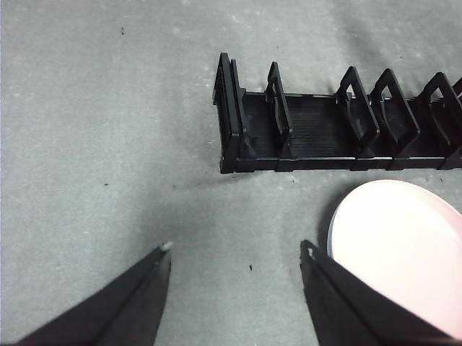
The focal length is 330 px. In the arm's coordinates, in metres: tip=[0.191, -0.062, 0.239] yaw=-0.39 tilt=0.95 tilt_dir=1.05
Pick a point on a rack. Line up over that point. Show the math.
Rack: pixel (275, 130)
Spot straight below the gripper: (196, 334)
Error right in the image: about 0.085 m
Error up in the image: about 0.236 m
Image right, in the arm's axes = (cos(yaw), sin(yaw)) = (cos(-0.39), sin(-0.39)) = (0.925, -0.380)
Image up, in the arm's axes = (-sin(yaw), cos(yaw)) = (0.380, 0.925)
Move = error right * image right + error up * image up = 0.085 * (0.925, -0.380) + 0.236 * (0.380, 0.925) = (0.168, 0.186) m
New position = tip + move = (0.191, -0.062) + (0.168, 0.186) = (0.359, 0.124) m
Distance to move = sqrt(0.168^2 + 0.186^2) = 0.251 m
Lined up to begin with (within 0.02 m)? 0.251 >= 0.02, so no
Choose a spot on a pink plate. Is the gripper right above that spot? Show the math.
Pink plate: pixel (395, 234)
Spot straight below the gripper: (196, 334)
Error right in the image: about 0.229 m
Error up in the image: about 0.111 m
Image right, in the arm's axes = (cos(yaw), sin(yaw)) = (cos(-0.39), sin(-0.39)) = (0.925, -0.380)
Image up, in the arm's axes = (-sin(yaw), cos(yaw)) = (0.380, 0.925)
Move = error right * image right + error up * image up = 0.229 * (0.925, -0.380) + 0.111 * (0.380, 0.925) = (0.254, 0.016) m
New position = tip + move = (0.191, -0.062) + (0.254, 0.016) = (0.445, -0.046) m
Distance to move = sqrt(0.254^2 + 0.016^2) = 0.255 m
Lined up (within 0.02 m)? 0.255 >= 0.02, so no
